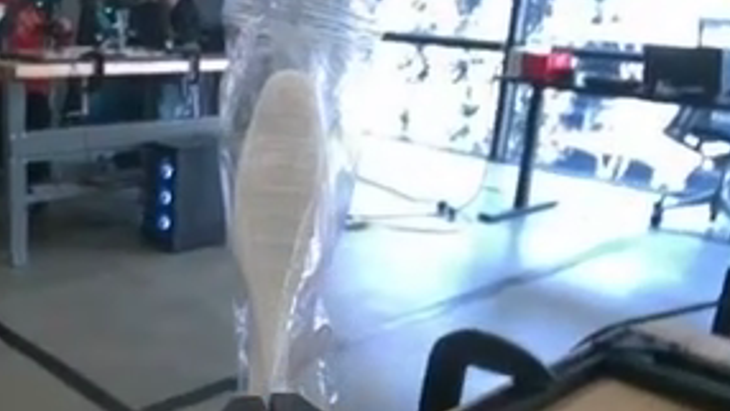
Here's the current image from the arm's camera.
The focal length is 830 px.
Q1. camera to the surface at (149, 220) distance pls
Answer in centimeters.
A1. 387.0cm

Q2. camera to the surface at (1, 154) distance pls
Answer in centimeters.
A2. 343.9cm

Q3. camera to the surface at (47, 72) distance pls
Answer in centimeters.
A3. 328.5cm

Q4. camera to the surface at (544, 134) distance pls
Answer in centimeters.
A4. 512.5cm

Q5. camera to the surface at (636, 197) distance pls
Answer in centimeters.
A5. 484.2cm

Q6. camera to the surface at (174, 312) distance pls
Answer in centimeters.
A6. 313.3cm

